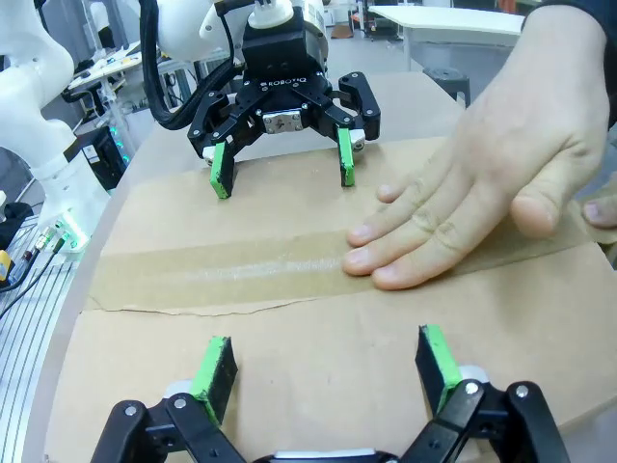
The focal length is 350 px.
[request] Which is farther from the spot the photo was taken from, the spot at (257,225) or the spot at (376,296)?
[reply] the spot at (257,225)
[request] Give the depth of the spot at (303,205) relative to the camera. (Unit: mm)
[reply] 234mm
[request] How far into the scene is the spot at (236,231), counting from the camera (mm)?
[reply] 223mm
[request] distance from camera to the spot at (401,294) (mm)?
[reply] 172mm
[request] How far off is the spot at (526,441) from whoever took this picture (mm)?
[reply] 67mm
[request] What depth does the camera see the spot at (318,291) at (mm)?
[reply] 183mm
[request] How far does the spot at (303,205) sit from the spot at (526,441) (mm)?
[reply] 193mm
